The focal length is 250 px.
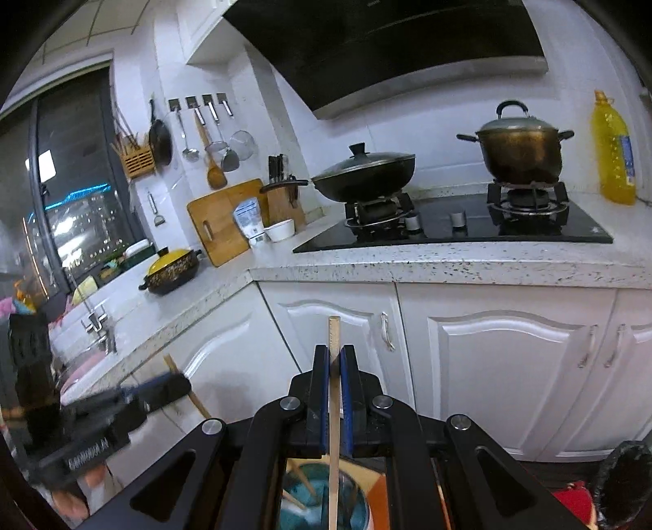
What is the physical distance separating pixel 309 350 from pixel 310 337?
0.224 feet

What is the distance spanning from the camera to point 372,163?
0.562 meters

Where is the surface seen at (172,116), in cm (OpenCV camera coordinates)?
(-63.5, -70.6, 69.6)

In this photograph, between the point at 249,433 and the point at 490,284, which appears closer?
the point at 249,433

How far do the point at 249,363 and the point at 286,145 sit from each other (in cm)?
92.4

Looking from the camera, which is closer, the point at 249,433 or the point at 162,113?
the point at 249,433

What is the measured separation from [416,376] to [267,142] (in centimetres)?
109.6

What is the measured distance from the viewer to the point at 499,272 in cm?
31.6

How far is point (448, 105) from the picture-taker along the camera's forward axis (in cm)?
62.8

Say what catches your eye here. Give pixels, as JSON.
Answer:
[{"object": "pale wooden chopstick", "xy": [334, 407]}]

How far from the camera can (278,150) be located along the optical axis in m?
0.980

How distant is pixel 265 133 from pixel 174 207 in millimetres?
549

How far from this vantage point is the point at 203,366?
621 millimetres

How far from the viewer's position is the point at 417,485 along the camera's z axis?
0.146 feet

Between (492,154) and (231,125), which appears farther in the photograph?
(231,125)

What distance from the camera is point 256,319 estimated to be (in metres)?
0.770

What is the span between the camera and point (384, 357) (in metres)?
0.603

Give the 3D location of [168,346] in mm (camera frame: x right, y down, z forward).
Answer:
(-410, 145, 537)
